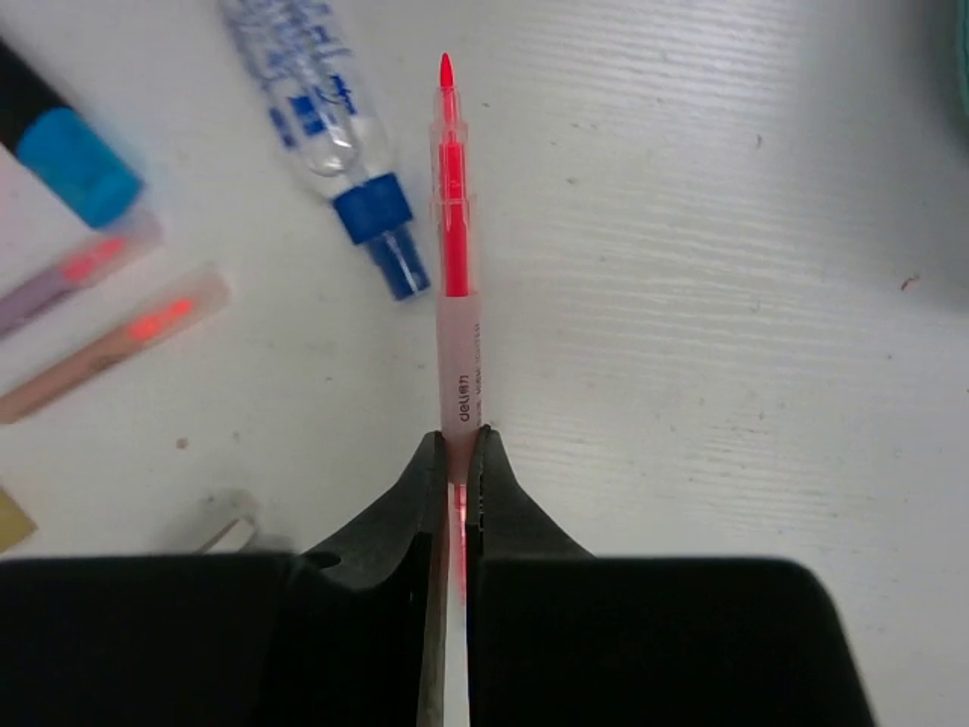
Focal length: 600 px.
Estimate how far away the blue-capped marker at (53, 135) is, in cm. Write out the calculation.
Real span ≈ 2.6 cm
Edge pixels: (24, 166), (76, 112)
Span in pixels = √((76 − 24)² + (166 − 112)²) = 75 px
Depth = focal length × real span ÷ span in pixels = 600 × 2.6 ÷ 75 = 20.8 cm
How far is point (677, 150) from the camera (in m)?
0.193
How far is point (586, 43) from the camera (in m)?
0.187
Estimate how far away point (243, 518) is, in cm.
24.2
